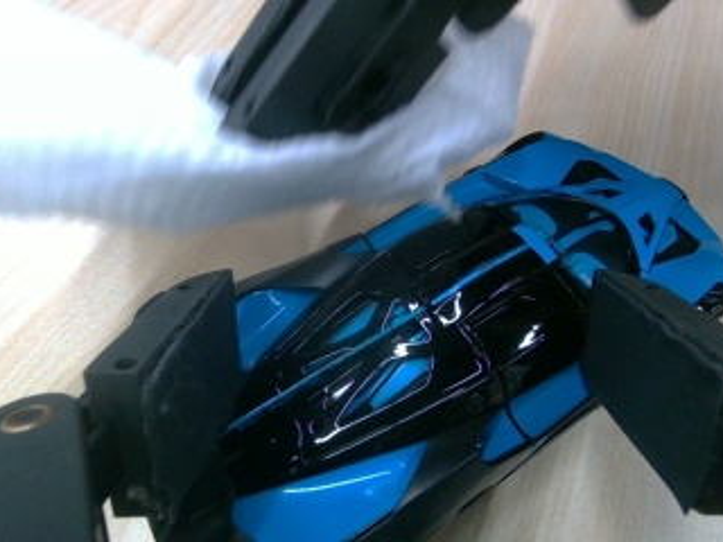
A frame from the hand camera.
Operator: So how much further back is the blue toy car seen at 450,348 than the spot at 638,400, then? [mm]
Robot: 20
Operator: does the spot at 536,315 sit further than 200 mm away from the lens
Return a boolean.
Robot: False
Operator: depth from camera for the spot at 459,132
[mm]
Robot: 102
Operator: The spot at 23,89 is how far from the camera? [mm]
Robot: 75
